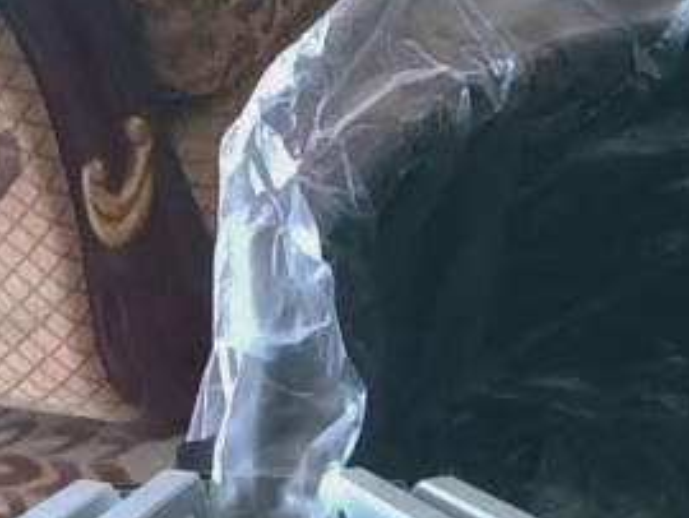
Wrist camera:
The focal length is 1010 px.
depth order point [57, 422] vs point [52, 315] - farther: Point [57, 422].
depth to point [111, 259]: 90.1 cm.
d(point [1, 302], point [185, 14]): 33.1 cm.
lens-to-point [185, 14] distance: 96.1 cm.
point [57, 422] distance from point [111, 259]: 29.0 cm.
point [128, 243] depth estimate: 91.0 cm.
